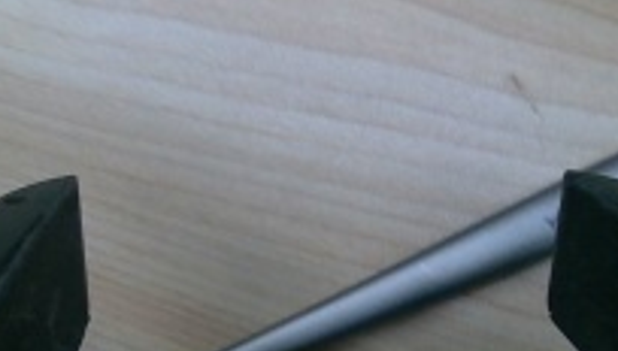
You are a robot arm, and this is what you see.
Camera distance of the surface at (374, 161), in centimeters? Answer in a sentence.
The estimated depth of the surface at (374, 161) from the camera is 13.5 centimeters.
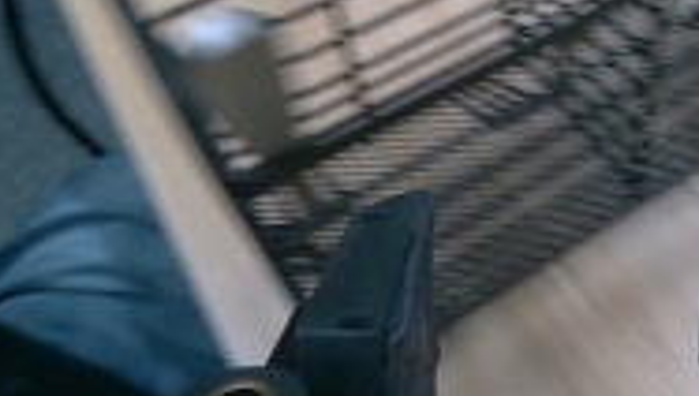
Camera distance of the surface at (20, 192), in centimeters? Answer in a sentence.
The estimated depth of the surface at (20, 192) from the camera is 132.0 centimeters.
